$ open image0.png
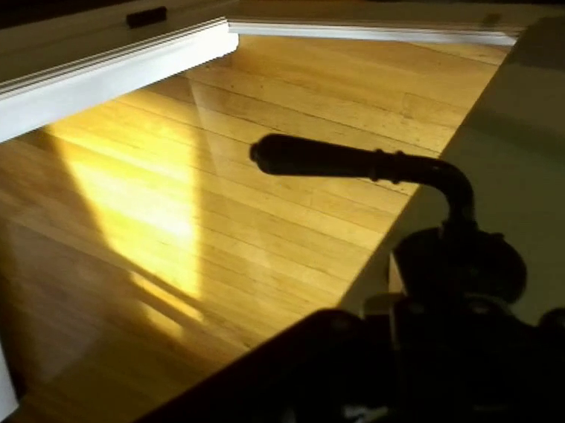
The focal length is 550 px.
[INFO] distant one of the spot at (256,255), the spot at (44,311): The spot at (44,311).
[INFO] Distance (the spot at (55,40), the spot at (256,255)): 3 feet.
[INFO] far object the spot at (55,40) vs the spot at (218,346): The spot at (218,346).
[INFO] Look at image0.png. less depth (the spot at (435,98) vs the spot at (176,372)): The spot at (435,98).
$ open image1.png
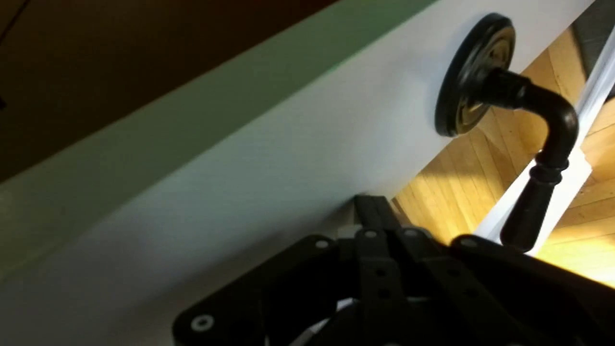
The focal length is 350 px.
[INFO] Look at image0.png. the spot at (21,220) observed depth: 8 feet.
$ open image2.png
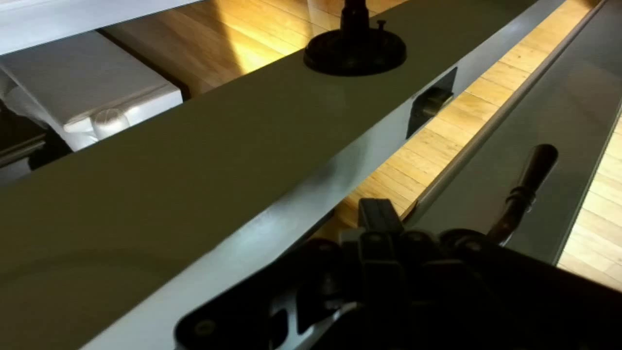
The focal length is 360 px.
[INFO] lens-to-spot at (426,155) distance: 5 feet.
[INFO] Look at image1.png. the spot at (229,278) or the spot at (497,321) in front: The spot at (497,321).
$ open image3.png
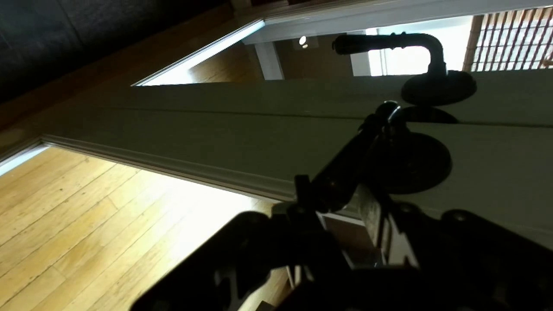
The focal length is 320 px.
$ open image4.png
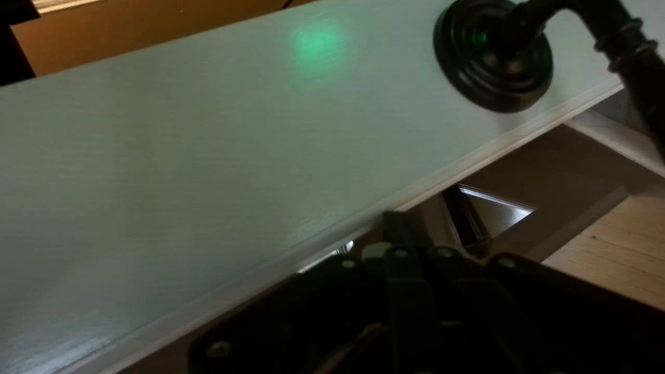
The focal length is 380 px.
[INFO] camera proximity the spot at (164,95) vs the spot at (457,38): The spot at (164,95).
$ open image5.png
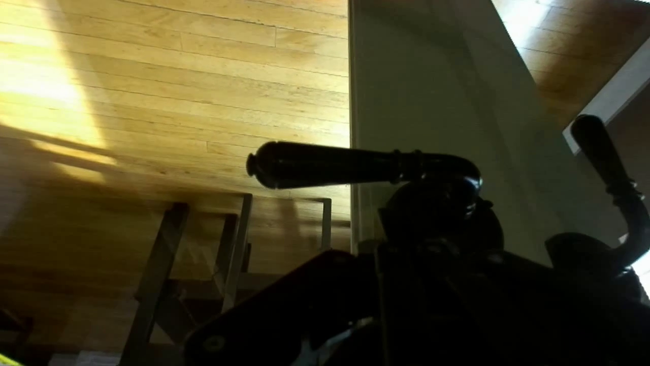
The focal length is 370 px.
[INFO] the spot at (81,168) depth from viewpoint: 6 feet.
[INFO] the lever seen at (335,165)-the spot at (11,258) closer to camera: The lever seen at (335,165).
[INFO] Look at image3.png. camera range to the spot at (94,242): 3 feet.
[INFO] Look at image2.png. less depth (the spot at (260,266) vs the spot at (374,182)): The spot at (260,266).
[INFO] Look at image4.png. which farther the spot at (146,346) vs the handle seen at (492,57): The handle seen at (492,57).
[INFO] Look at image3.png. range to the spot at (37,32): 3 feet.
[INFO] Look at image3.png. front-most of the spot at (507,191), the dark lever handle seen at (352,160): The dark lever handle seen at (352,160).
